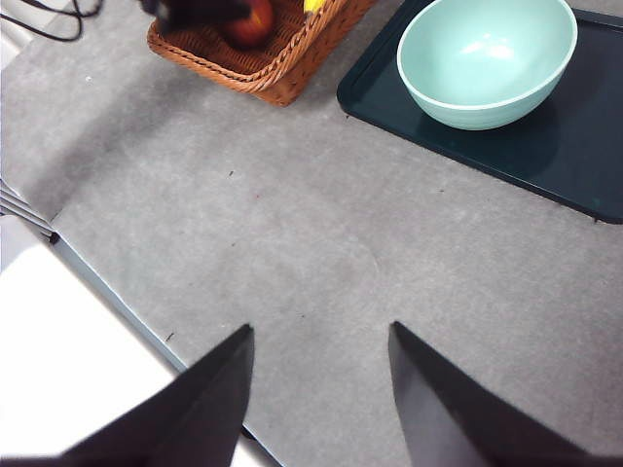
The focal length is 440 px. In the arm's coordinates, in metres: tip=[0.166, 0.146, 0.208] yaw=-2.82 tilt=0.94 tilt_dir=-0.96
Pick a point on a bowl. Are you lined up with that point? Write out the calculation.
Bowl: pixel (487, 57)
Spot straight below the gripper: (428, 419)
Offset right in the picture ≈ 0.083 m
Offset up in the picture ≈ 0.275 m
Picture right, in the arm's axes = (cos(yaw), sin(yaw)) = (cos(-2.82), sin(-2.82)) = (-0.949, -0.316)
Picture up, in the arm's axes = (-sin(yaw), cos(yaw)) = (0.316, -0.949)
Move = offset right * picture right + offset up * picture up = 0.083 * (-0.949, -0.316) + 0.275 * (0.316, -0.949) = (0.008, -0.287) m
Target = tip + move = (0.166, 0.146) + (0.008, -0.287) = (0.174, -0.141) m
Length of the move = sqrt(0.008^2 + (-0.287)^2) = 0.287 m
Lined up (within 0.02 m)? 0.287 >= 0.02, so no
